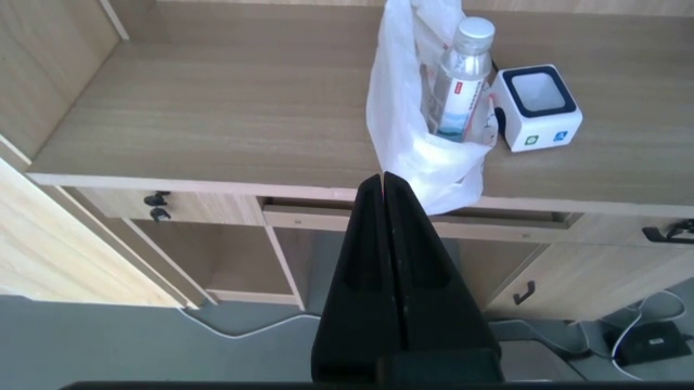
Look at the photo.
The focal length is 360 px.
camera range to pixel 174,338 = 1078 millimetres
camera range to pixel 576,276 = 726 millimetres
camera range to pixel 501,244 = 839 millimetres
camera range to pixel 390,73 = 436 millimetres
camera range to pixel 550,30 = 705 millimetres
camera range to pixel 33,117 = 523 millimetres
